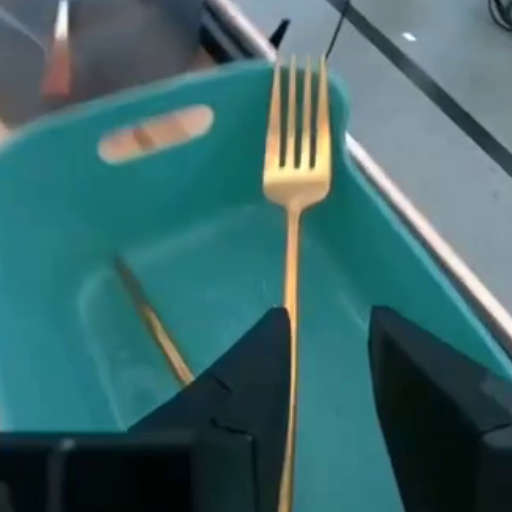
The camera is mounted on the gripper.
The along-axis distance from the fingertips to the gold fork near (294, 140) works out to 0.109 metres.
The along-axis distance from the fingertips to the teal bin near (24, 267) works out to 0.072 metres.
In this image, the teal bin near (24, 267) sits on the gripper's left.
